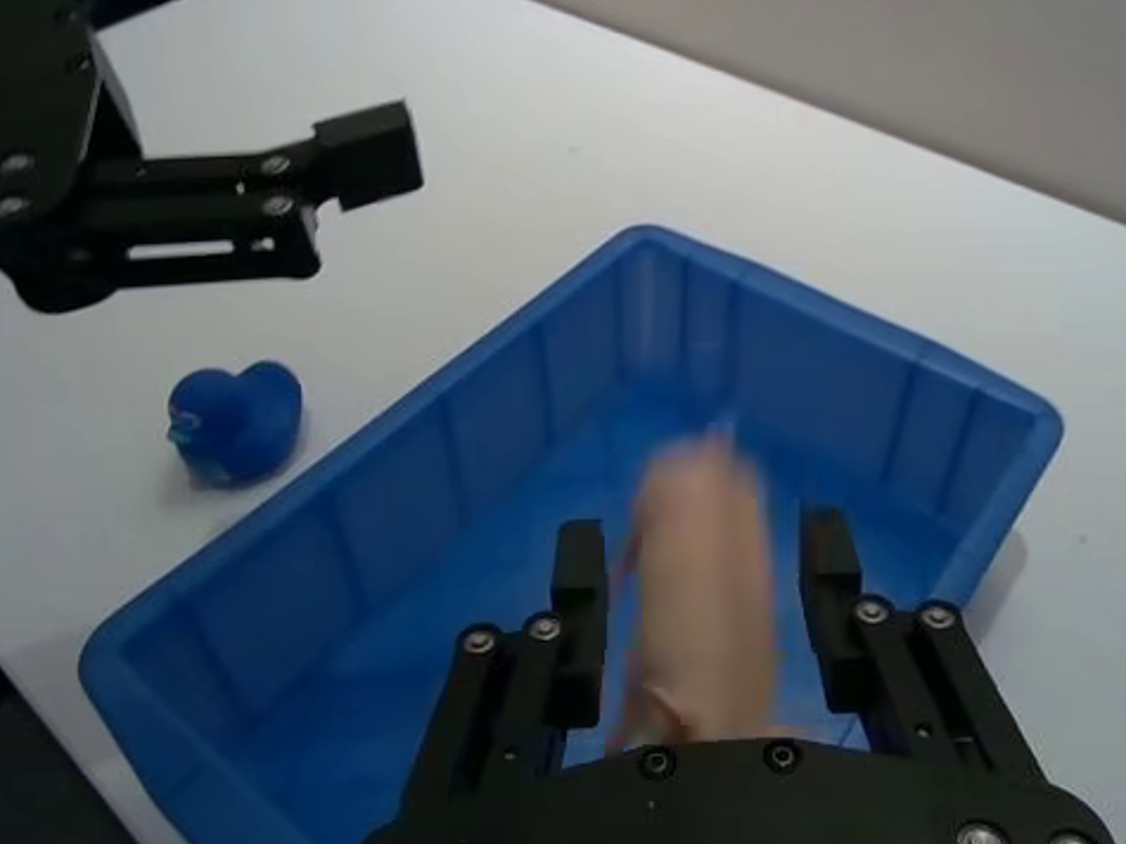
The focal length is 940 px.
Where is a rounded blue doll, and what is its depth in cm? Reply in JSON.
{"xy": [238, 423], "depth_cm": 34.9}
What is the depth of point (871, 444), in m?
0.353
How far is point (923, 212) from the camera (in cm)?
51.4
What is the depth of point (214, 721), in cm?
26.9
